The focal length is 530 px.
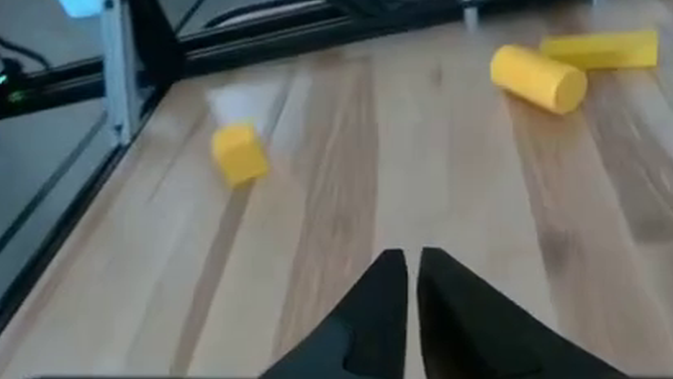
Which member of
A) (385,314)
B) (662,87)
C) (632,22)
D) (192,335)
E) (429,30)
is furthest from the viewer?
(429,30)

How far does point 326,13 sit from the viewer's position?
534 millimetres

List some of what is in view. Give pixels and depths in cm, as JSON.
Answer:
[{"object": "bar", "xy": [601, 48], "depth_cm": 35.5}, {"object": "small cube", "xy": [241, 153], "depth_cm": 37.7}, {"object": "short cylinder", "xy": [537, 77], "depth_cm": 33.9}]

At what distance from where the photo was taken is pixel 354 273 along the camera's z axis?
0.287 meters

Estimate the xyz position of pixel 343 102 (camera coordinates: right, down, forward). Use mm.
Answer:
(6, -71, 436)

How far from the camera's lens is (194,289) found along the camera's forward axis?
316 mm

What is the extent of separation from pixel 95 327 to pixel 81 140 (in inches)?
10.83

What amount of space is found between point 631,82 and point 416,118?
0.473 ft

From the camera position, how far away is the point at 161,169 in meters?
0.439

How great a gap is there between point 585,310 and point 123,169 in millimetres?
376

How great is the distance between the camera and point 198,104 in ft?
1.696

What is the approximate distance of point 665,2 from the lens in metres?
0.401

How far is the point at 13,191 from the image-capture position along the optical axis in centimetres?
50.4

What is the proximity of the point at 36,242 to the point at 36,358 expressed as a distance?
12.1 centimetres

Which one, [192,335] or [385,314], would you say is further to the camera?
[192,335]

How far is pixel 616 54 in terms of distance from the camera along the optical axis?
1.149 feet

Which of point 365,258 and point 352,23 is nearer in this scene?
point 365,258

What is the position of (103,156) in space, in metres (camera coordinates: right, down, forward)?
(-0.205, -0.029, 0.478)
